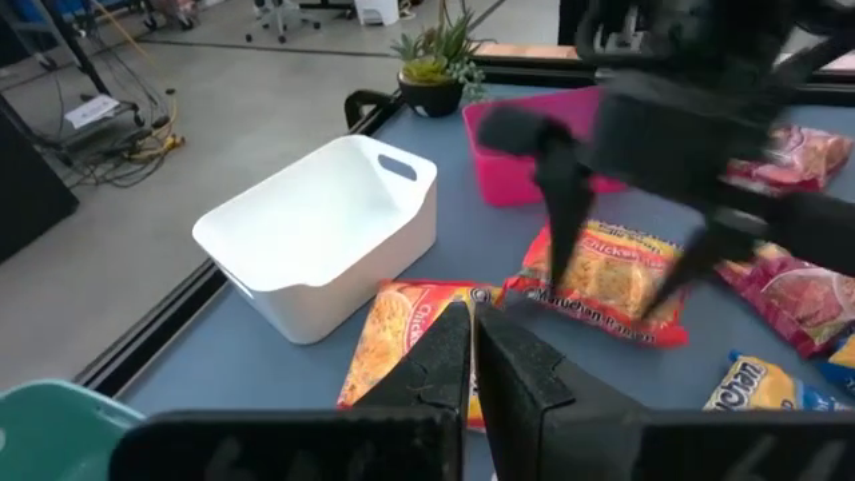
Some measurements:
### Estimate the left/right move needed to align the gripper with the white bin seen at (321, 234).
About 12.8 cm to the left.

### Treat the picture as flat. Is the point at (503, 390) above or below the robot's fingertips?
The point at (503, 390) appears below the robot's fingertips in the picture.

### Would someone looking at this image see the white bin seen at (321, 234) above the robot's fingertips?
Yes.

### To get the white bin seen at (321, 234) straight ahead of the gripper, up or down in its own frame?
The gripper should go down.

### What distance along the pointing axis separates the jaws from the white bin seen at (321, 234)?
Close to 34.0 cm.

